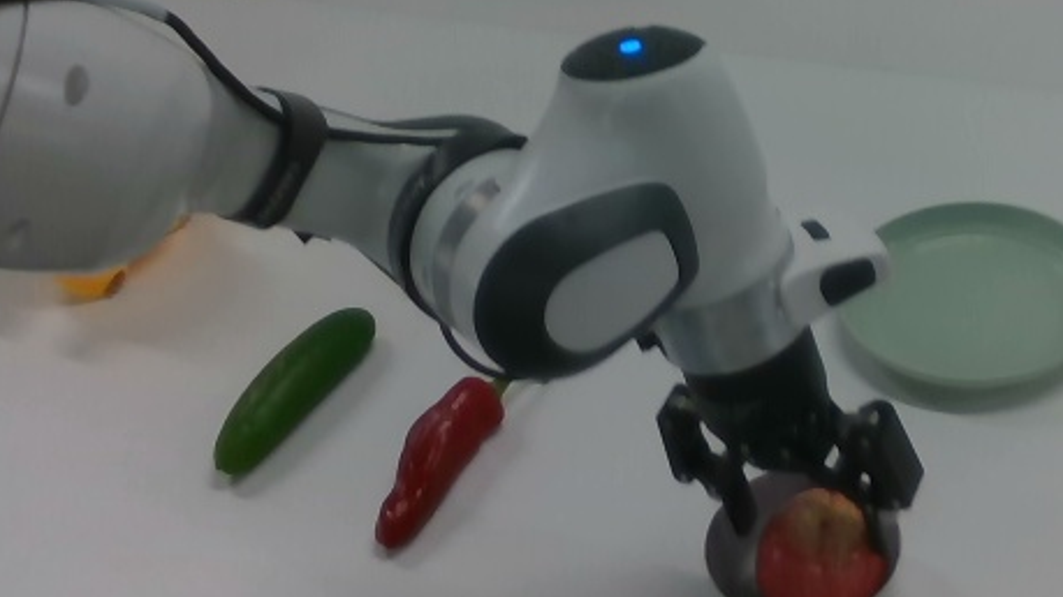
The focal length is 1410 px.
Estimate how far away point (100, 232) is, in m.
0.504
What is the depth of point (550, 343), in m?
0.628
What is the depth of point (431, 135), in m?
0.712
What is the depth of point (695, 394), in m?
0.753
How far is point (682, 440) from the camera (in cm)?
81.9
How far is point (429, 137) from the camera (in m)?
0.710
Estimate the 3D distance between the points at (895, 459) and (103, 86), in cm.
45.9
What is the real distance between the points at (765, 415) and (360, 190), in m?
0.241
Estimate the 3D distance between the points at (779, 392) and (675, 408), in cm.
9.7
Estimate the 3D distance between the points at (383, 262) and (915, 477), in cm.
31.5
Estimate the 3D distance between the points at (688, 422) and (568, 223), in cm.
23.7
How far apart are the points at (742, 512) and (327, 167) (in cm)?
34.4
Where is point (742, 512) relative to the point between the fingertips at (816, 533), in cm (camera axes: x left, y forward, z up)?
4.4, 1.1, 0.9
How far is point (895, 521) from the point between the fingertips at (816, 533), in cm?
6.1
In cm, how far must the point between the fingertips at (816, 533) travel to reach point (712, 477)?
7.2
